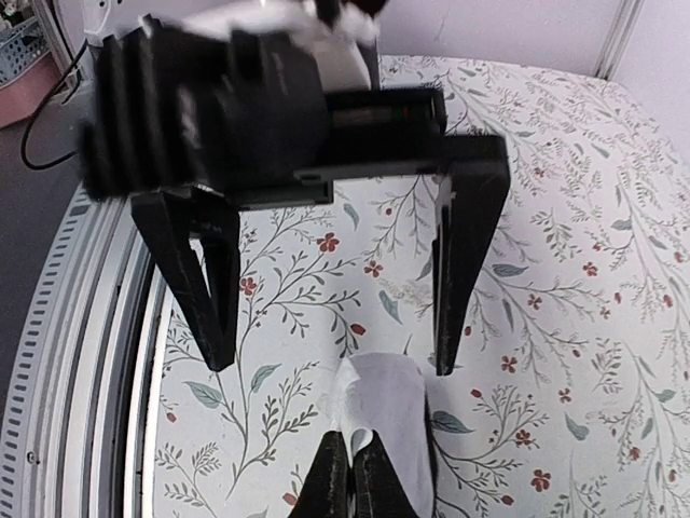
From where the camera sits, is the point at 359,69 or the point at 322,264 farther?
the point at 322,264

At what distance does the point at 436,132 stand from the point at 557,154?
365 millimetres

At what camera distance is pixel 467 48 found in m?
0.551

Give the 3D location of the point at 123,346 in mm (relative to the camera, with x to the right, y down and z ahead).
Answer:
(-189, 77, 265)

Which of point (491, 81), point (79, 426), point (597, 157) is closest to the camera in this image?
point (79, 426)

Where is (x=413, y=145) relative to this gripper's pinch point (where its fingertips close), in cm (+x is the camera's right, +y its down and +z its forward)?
(2.0, -8.7, 1.7)

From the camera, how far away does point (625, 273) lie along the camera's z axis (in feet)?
0.958

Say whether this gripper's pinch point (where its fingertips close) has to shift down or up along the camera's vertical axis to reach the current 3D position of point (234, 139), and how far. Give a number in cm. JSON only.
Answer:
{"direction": "up", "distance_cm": 6.8}

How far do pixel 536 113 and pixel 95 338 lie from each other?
0.569 meters

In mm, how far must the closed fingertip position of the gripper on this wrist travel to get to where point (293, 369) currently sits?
167

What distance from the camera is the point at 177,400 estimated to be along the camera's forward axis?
0.238 m

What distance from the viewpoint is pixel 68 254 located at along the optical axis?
0.307 metres

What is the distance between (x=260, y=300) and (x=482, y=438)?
19.7 cm

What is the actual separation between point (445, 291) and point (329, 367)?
155 mm

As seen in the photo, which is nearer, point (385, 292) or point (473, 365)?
point (473, 365)

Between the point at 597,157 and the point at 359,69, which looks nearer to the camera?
the point at 359,69

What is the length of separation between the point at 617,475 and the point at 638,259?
0.720 feet

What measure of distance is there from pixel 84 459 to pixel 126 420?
0.167 feet

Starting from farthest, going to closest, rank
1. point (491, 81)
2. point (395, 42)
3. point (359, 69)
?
point (395, 42)
point (491, 81)
point (359, 69)

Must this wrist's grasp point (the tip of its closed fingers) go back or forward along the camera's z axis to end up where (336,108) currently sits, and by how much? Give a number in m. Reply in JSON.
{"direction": "forward", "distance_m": 0.022}

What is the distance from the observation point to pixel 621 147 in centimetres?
40.2

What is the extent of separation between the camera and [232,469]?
0.212 m

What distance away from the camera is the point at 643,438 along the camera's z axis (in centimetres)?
20.7

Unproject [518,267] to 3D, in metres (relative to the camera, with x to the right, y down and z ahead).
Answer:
(0.150, 0.009, 0.299)

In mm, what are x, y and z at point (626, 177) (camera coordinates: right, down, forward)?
(359, -101, 368)

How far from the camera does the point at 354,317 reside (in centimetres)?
27.6

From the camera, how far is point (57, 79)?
0.492m
